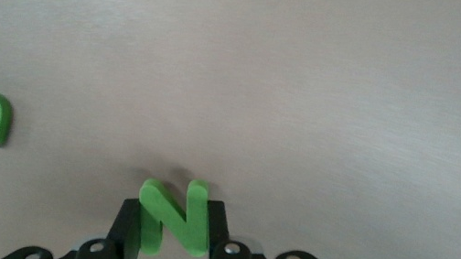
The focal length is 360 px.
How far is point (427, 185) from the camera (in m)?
0.168
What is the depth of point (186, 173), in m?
0.170
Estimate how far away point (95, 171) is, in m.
0.171
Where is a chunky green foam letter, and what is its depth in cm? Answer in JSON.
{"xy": [159, 208], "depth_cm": 14.8}
